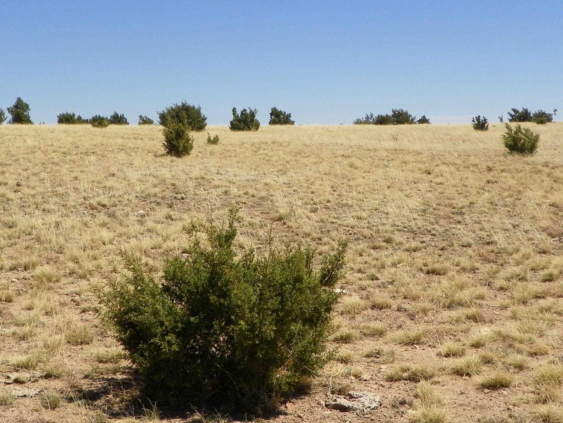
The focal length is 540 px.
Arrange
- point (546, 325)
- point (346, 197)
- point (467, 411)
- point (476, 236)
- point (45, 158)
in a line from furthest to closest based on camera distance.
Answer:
point (45, 158)
point (346, 197)
point (476, 236)
point (546, 325)
point (467, 411)

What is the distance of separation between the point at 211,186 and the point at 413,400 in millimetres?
13140

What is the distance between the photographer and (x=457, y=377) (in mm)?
6873

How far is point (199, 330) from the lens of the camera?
20.0ft

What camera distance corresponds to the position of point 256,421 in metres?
5.71

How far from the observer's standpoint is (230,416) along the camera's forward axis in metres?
5.85

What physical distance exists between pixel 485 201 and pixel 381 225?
4760 mm

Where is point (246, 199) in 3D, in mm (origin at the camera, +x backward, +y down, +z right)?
(-17109, -401, -1079)

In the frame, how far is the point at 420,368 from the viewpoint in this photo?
697cm

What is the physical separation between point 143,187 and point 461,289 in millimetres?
10748

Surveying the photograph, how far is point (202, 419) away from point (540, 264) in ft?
29.7

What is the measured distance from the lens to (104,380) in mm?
6578

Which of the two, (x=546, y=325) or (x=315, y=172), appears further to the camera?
(x=315, y=172)

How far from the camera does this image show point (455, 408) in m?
5.98

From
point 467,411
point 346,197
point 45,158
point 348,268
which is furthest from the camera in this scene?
point 45,158

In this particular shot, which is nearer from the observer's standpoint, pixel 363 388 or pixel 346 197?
pixel 363 388

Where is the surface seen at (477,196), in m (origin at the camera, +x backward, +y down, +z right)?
(-18.30, -0.51, 6.61)

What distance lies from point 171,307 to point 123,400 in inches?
43.1

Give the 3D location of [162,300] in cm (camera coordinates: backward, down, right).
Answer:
(-611, 97, -131)

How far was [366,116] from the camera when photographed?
54746mm

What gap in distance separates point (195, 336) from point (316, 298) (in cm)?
150

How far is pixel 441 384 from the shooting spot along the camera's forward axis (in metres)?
6.69
